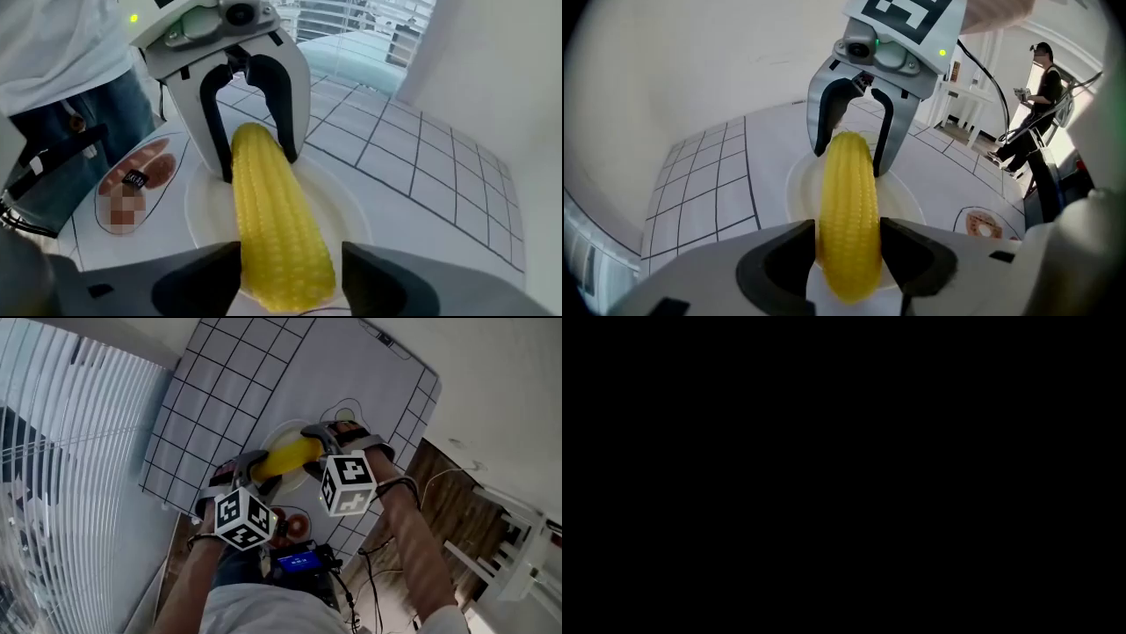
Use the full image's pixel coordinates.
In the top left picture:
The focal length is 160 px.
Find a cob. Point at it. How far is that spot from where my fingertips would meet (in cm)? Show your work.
Where the fingertips would meet: pixel (280, 242), depth ≈ 10.7 cm
Cob: pixel (275, 215), depth ≈ 8.9 cm
Forward = object depth - fingertip depth = 8.9 - 10.7 = -1.8 cm
Right of the fingertips ≈ -0.2 cm
Down from the fingertips ≈ -2.5 cm
Total distance = √(forward² + right² + down²) = √((-1.8)² + (-0.2)² + (-2.5)²) = 3.1 cm
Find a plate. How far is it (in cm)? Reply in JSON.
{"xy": [202, 209], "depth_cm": 13.5}
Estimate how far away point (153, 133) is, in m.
0.206
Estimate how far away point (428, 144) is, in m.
0.198
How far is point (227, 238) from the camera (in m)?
0.121
